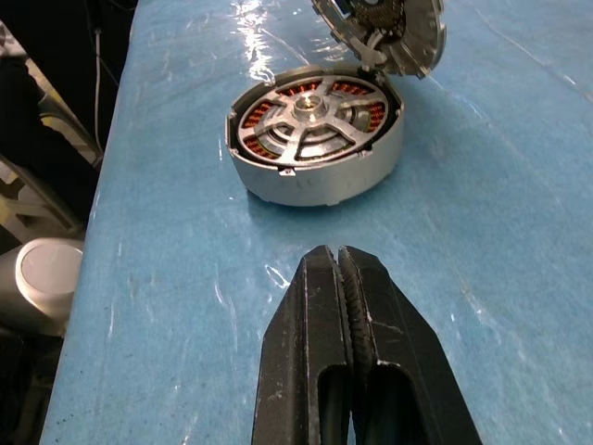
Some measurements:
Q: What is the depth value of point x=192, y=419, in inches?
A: About 5.5 inches from the camera.
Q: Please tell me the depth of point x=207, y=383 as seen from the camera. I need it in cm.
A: It's 14.8 centimetres away.
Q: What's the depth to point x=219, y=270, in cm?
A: That's 18.1 centimetres.
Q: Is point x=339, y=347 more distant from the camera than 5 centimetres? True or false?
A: true
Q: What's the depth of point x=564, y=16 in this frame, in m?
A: Estimated at 0.268 metres.
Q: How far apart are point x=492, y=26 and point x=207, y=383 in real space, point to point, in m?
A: That's roughly 0.312 metres.
